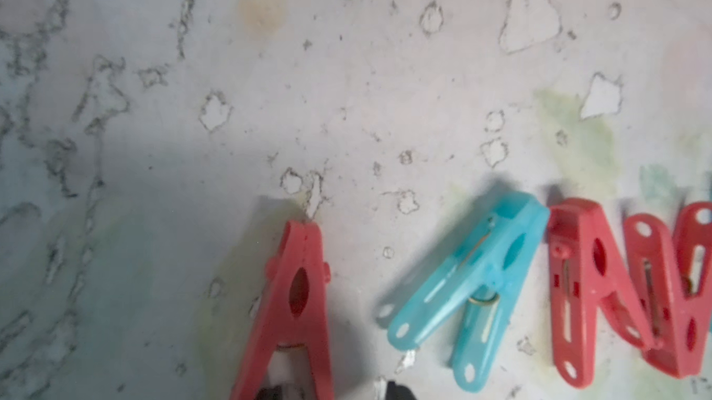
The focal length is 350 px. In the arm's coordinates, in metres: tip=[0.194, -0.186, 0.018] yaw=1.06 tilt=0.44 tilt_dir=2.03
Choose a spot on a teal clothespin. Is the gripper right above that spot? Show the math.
Teal clothespin: pixel (478, 278)
Where the gripper would land: (332, 385)
Gap right in the picture: about 0.040 m
Gap up in the picture: about 0.026 m
Picture right, in the arm's axes = (cos(yaw), sin(yaw)) = (cos(1.06), sin(1.06)) = (0.489, 0.872)
Picture up, in the arm's axes = (-sin(yaw), cos(yaw)) = (-0.872, 0.489)
Move = gap right * picture right + gap up * picture up = 0.040 * (0.489, 0.872) + 0.026 * (-0.872, 0.489) = (-0.003, 0.048) m
Goal = tip + move = (0.194, -0.186) + (-0.003, 0.048) = (0.191, -0.138) m
Length of the move = sqrt((-0.003)^2 + 0.048^2) = 0.048 m
Lined up (within 0.02 m)? 0.048 >= 0.02, so no
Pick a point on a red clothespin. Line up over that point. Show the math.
Red clothespin: pixel (590, 280)
Where the gripper would land: (332, 385)
Gap right in the picture: about 0.078 m
Gap up in the picture: about 0.023 m
Picture right, in the arm's axes = (cos(yaw), sin(yaw)) = (cos(1.06), sin(1.06)) = (0.489, 0.872)
Picture up, in the arm's axes = (-sin(yaw), cos(yaw)) = (-0.872, 0.489)
Move = gap right * picture right + gap up * picture up = 0.078 * (0.489, 0.872) + 0.023 * (-0.872, 0.489) = (0.018, 0.079) m
Goal = tip + move = (0.194, -0.186) + (0.018, 0.079) = (0.212, -0.107) m
Length of the move = sqrt(0.018^2 + 0.079^2) = 0.081 m
Lined up to begin with (within 0.02 m)? 0.081 >= 0.02, so no
